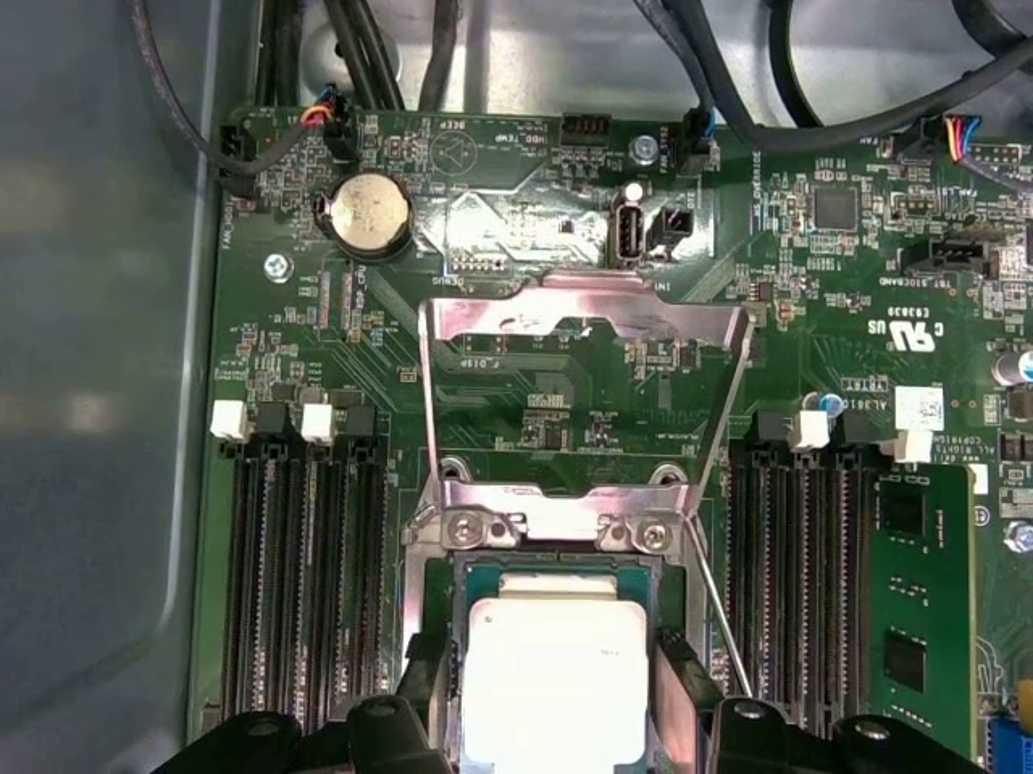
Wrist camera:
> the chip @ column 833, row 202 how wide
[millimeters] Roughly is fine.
11 mm
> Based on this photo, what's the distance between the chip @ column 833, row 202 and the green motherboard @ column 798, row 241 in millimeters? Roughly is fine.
14 mm
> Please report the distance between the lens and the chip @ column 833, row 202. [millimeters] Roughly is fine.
170 mm
